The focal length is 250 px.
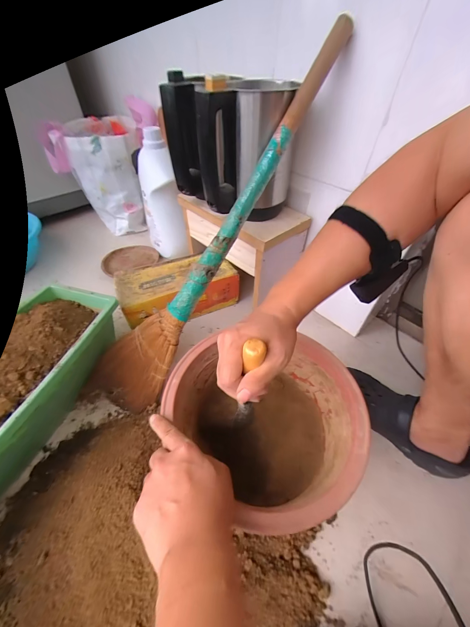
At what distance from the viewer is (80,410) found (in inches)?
20.23

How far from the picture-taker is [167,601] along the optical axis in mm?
165

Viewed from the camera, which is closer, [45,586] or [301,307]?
[301,307]

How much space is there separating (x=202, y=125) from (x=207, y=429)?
1.681 ft

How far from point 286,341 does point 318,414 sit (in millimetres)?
244

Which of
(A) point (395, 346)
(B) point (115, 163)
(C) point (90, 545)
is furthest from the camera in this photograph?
(B) point (115, 163)

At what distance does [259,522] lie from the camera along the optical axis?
25.7 cm

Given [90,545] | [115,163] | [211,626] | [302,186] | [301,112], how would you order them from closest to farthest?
[211,626] < [90,545] < [301,112] < [302,186] < [115,163]

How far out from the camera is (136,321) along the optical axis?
604mm

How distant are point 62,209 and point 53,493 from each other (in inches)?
38.49

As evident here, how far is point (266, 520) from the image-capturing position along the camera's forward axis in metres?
0.26

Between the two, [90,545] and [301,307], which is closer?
[301,307]

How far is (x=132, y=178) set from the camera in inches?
33.13

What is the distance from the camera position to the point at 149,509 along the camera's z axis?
0.24 m

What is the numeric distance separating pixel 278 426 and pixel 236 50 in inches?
27.50

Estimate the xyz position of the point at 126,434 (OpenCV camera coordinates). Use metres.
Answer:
(-0.191, 0.213, 0.441)

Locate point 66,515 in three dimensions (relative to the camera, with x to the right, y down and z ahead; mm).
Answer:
(-236, 283, 350)

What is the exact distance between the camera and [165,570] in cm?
18.8

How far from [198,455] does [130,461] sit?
0.18 metres

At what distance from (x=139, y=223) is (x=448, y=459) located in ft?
3.60

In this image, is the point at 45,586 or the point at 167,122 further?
the point at 167,122

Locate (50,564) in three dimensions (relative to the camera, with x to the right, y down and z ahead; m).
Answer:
(-0.240, 0.327, 0.325)

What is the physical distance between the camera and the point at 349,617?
335mm
